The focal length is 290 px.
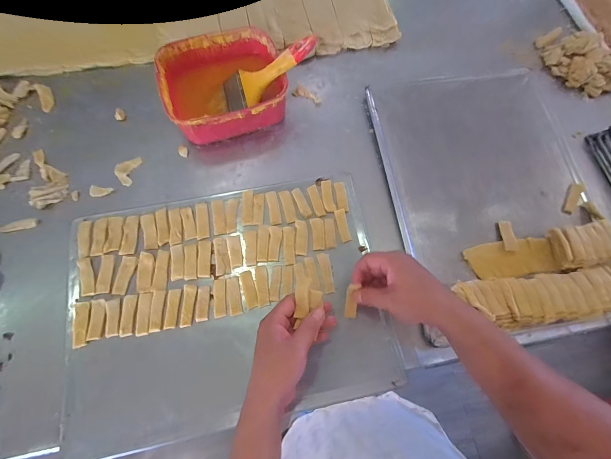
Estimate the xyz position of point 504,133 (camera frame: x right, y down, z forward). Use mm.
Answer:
(348, -169, 510)

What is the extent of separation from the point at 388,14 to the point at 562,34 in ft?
1.18

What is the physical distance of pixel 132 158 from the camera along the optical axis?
0.49 m

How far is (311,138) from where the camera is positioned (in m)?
0.52

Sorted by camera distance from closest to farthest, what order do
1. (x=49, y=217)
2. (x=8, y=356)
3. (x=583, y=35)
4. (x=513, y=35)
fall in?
1. (x=8, y=356)
2. (x=49, y=217)
3. (x=583, y=35)
4. (x=513, y=35)

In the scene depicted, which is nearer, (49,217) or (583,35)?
(49,217)

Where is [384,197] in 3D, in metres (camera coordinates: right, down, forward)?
(0.131, -0.053, 0.484)

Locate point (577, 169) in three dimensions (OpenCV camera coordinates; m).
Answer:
(0.468, -0.103, 0.500)

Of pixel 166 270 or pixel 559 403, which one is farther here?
pixel 166 270

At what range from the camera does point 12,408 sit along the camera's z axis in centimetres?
39.1

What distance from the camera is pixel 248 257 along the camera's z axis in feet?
1.47

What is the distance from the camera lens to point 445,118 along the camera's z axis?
511 millimetres

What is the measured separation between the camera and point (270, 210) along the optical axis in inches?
18.31

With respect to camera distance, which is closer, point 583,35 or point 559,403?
point 559,403

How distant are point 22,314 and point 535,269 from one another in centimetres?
74.5

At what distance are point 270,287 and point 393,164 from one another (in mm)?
286

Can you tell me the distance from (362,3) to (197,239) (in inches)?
22.58

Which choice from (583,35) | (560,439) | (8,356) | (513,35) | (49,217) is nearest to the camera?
(560,439)

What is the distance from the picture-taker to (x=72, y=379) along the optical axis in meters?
0.39

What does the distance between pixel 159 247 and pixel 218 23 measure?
0.45m

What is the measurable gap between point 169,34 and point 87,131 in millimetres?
242

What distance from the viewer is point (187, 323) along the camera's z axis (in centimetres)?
41.4

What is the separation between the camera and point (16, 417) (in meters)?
0.39
